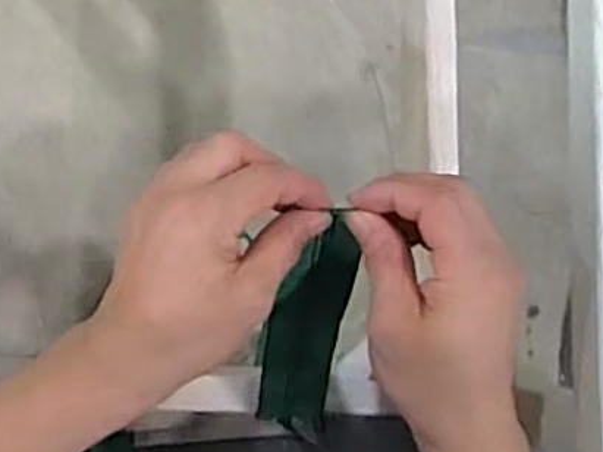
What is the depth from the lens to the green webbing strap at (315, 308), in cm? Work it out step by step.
Opposite edges: (339, 211), (288, 428)
Physical span across the view ≈ 13.8 cm
Apparent span = √((339 − 288)² + (428 − 211)²) = 223 px
Focal length ≈ 870 px
Depth = focal length × physical span / apparent span = 870 × 13.8 / 223 = 53.8 cm
